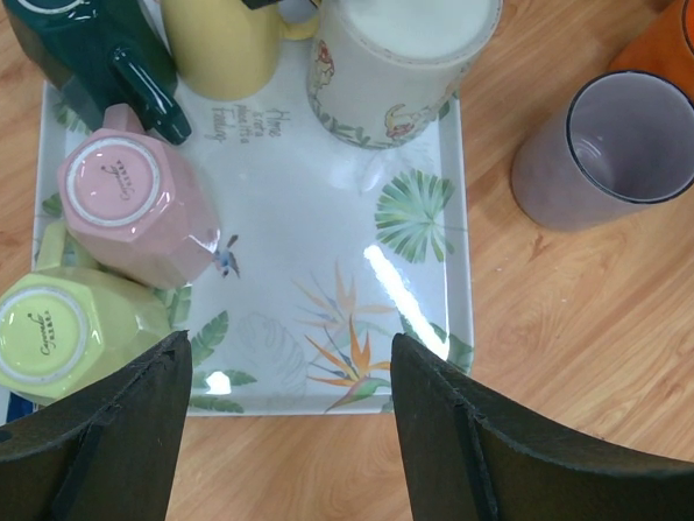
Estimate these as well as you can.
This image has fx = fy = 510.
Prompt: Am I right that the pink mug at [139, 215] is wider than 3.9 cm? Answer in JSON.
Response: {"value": true}

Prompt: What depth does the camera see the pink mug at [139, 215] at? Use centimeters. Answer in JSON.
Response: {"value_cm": 25.6}

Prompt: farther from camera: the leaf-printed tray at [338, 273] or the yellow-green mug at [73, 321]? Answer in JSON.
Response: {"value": "leaf-printed tray"}

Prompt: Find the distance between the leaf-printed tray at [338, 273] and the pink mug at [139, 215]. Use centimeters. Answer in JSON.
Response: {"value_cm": 16.1}

